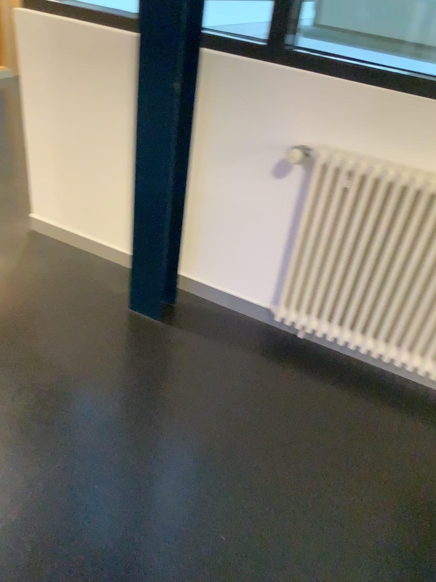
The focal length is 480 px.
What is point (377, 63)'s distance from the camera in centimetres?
164

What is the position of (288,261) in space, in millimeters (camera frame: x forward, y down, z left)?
(2002, -97, -296)

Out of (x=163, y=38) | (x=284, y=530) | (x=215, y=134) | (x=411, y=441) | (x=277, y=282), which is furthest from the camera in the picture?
(x=277, y=282)

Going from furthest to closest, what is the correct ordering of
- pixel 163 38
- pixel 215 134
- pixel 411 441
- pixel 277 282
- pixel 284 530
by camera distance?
1. pixel 277 282
2. pixel 215 134
3. pixel 411 441
4. pixel 163 38
5. pixel 284 530

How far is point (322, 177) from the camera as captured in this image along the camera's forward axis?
1761 mm

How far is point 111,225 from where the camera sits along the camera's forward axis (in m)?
2.41

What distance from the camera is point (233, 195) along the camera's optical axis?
201 centimetres

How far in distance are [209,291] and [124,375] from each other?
658mm

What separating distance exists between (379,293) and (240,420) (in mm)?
701

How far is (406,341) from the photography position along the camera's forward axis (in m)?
1.86

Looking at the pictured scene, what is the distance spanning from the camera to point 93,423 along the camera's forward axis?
1618 mm

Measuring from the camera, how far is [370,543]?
1.40m

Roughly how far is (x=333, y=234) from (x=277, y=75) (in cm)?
60

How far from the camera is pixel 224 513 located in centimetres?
142

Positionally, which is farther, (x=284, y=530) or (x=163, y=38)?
(x=163, y=38)

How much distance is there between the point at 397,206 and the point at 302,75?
22.0 inches

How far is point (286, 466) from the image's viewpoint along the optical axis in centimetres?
159

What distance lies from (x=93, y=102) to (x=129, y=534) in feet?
5.61

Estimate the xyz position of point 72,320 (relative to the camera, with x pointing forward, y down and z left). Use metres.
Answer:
(2.03, 0.15, 0.61)

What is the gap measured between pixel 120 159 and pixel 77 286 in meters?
0.62

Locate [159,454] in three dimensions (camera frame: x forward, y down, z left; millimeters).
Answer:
(1553, 547, 188)

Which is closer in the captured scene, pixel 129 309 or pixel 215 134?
pixel 215 134

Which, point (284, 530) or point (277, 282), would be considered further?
point (277, 282)
